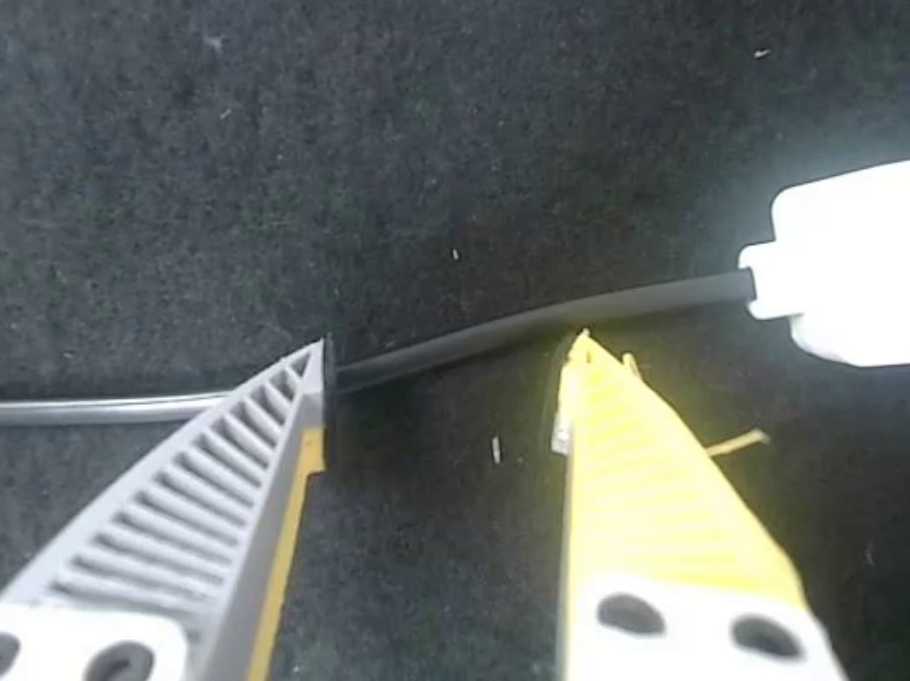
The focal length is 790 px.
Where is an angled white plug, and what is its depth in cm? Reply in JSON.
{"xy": [871, 267], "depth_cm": 11.4}
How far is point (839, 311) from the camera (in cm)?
11.6
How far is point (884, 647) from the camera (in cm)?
13.1
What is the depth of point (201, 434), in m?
0.10
